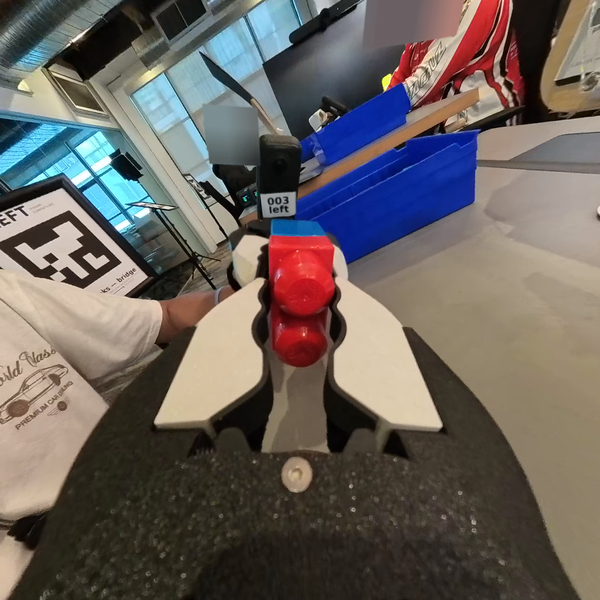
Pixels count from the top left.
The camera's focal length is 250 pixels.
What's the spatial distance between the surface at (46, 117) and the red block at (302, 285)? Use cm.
439.2 cm
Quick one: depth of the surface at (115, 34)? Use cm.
318.8 cm
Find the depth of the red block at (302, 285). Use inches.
4.2 in
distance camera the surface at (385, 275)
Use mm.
366 mm
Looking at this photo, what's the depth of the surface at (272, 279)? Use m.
0.125 m
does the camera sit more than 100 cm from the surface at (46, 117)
Yes
